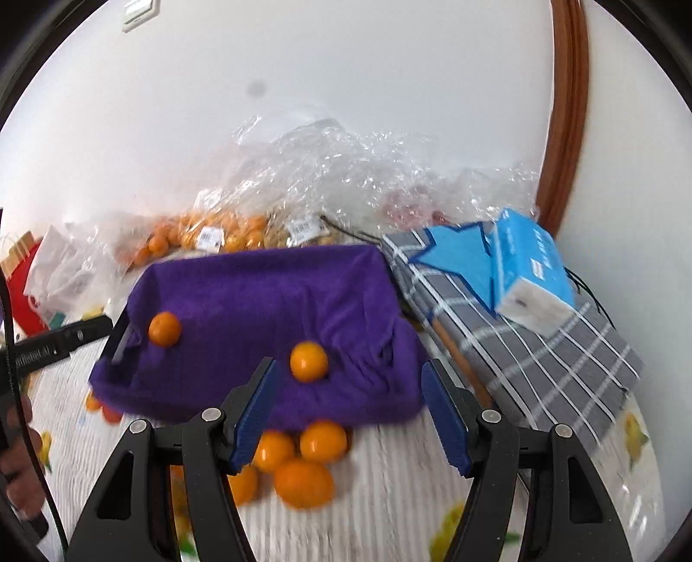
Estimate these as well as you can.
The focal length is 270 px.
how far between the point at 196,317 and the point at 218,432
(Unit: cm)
Approximately 25.8 centimeters.

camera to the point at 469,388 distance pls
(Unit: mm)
It's 210 millimeters away.

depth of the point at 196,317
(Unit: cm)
Close to 27.9 centimeters.

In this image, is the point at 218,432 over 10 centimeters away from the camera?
No

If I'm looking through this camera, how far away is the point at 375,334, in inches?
Approximately 9.6 inches.

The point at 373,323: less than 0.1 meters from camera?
No

